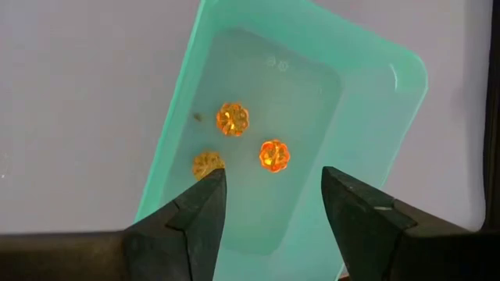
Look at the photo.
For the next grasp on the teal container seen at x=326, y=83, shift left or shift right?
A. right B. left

A

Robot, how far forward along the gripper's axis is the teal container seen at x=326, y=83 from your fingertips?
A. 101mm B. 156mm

A

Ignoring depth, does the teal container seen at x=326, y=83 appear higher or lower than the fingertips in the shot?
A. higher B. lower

A

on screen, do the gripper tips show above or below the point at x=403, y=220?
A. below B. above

B

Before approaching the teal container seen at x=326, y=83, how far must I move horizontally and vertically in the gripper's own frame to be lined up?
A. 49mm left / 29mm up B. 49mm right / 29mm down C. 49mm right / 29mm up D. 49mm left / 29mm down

C

